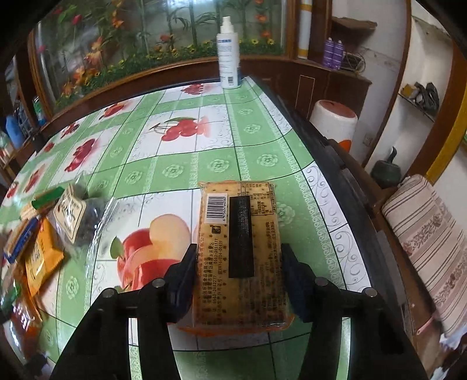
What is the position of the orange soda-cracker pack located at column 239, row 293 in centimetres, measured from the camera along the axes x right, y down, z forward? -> (0.1, 4.9, 8.7)
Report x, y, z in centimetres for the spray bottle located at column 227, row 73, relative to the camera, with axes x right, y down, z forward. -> (-2.1, -27.0, 30.9)
